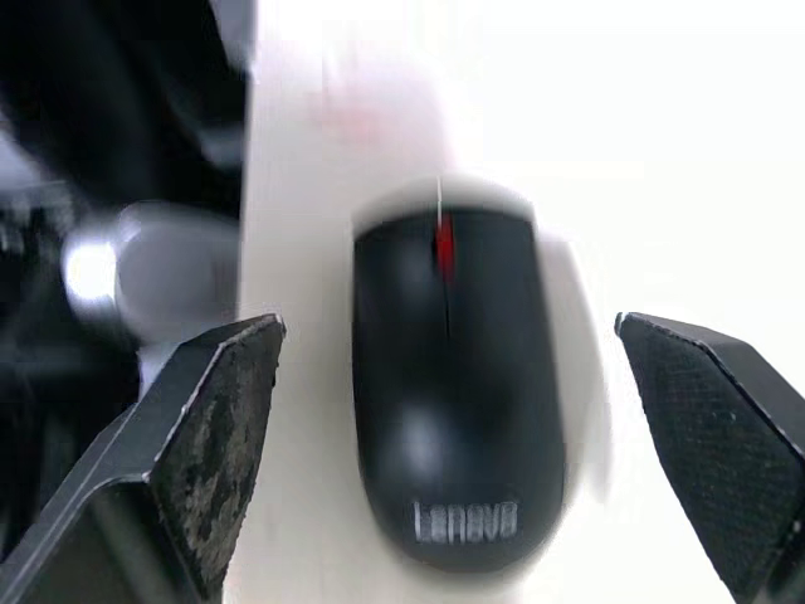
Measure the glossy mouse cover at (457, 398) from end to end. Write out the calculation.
Actual size ≈ 9.8 cm
Opposite edges: (442, 203), (471, 572)
Apparent size = sqrt((471 - 442)^2 + (572 - 203)^2) = 370 px
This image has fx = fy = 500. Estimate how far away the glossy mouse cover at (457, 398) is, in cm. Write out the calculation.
Distance = focal length * actual size / apparent size = 500 * 9.8 / 370 = 13.2 cm
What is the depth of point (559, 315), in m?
0.156
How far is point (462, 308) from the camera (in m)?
0.136
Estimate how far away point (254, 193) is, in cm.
18.1
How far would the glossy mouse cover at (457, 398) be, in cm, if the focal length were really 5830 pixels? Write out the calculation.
Distance = focal length * actual size / apparent size = 5830 * 9.8 / 370 = 154.4 cm
